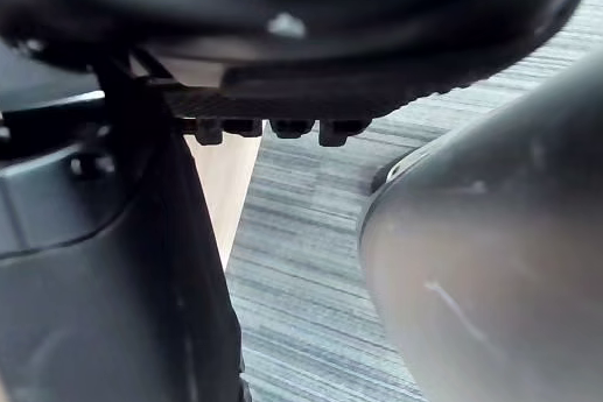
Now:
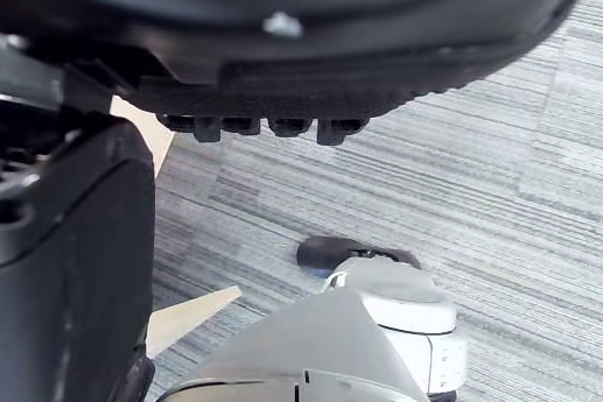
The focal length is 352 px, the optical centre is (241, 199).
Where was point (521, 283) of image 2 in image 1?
out of view
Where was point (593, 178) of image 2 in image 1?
out of view
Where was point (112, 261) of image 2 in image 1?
on the gripper
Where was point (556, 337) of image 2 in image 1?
out of view
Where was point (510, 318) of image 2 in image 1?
out of view
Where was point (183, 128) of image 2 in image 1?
on the gripper
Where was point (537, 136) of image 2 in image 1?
out of view
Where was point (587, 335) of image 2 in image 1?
out of view
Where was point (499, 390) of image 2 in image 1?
out of view
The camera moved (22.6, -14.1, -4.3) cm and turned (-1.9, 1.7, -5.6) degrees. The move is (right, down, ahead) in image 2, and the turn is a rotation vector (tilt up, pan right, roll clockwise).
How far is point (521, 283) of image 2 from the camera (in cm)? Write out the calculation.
Same point in image 1: out of view, so can't triangulate
Estimated depth ≈ 54.8 cm
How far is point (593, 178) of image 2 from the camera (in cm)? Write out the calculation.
Same point in image 1: out of view, so can't triangulate
Estimated depth ≈ 54.4 cm
